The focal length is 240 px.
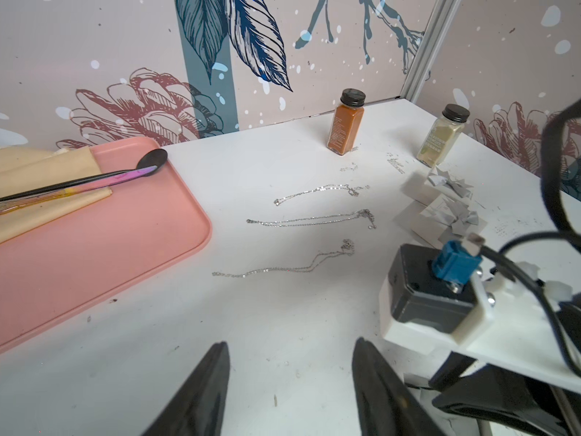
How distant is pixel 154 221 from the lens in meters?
0.33

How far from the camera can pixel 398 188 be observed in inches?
17.50

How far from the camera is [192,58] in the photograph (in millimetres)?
416

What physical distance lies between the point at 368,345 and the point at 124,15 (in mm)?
478

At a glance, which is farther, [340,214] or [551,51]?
[551,51]

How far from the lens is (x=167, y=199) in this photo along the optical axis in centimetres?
35.6

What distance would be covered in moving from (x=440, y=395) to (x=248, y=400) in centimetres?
15.5

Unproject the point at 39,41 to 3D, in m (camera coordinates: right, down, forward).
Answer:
(-0.324, -0.214, 0.311)

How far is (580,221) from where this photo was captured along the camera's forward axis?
44.3 centimetres

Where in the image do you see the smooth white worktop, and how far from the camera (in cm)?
[283,340], 25.5 cm

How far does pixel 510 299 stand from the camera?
0.11 meters

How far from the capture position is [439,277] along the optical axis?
11.6 cm

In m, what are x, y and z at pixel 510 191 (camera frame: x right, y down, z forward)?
(0.432, -0.049, 0.480)

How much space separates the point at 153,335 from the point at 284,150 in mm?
353

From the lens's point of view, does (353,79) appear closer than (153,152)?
No

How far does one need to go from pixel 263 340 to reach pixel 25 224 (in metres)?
0.31

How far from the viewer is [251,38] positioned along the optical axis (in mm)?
448

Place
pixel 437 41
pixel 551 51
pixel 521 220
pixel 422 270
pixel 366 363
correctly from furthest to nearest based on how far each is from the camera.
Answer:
pixel 437 41
pixel 551 51
pixel 521 220
pixel 422 270
pixel 366 363
